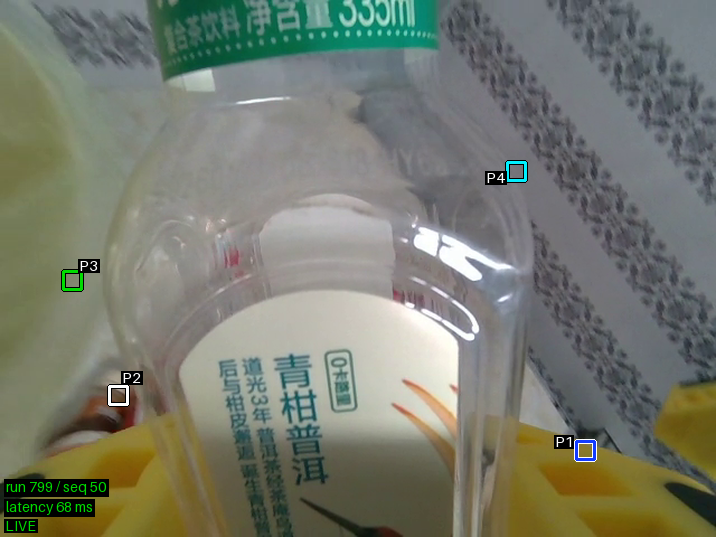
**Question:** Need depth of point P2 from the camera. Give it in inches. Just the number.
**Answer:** 14.5

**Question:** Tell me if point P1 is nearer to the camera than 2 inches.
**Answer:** Nope.

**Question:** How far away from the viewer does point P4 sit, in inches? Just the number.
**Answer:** 27.8

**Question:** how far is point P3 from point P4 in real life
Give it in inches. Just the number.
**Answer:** 24.8

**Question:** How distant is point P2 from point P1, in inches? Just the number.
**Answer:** 15.1

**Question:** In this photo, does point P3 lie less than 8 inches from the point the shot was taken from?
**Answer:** Nope.

